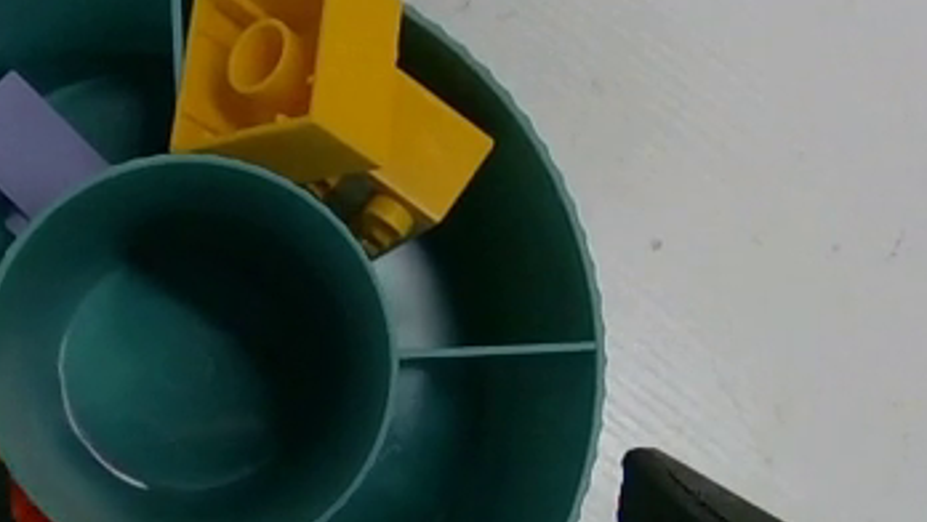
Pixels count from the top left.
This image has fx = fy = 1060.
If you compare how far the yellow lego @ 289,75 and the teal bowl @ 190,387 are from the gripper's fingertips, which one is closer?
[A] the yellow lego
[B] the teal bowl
[A] the yellow lego
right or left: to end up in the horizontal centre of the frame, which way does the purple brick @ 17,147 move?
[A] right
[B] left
[A] right
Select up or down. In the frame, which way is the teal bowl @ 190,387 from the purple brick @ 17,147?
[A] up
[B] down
[B] down
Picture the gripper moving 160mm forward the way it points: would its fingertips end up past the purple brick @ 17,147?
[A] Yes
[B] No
[A] Yes
